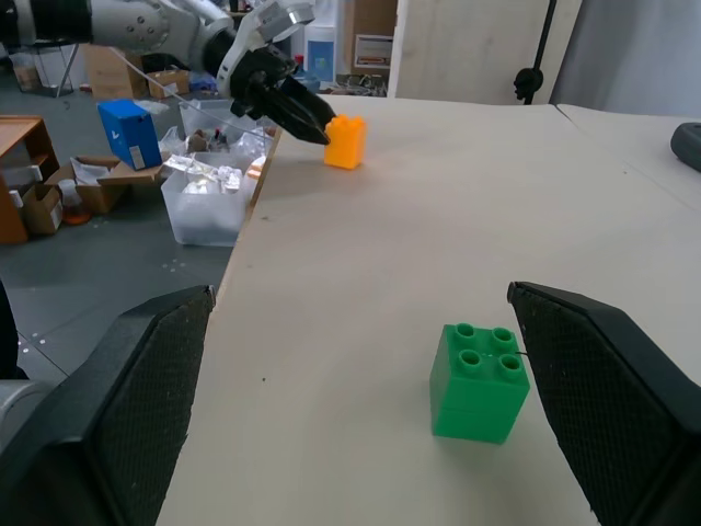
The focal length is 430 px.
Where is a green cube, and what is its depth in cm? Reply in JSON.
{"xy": [479, 382], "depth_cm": 17.0}
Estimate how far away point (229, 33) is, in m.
0.398
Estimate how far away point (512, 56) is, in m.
1.046
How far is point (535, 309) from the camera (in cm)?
9.3
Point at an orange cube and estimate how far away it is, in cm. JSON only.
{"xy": [345, 143], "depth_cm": 40.7}
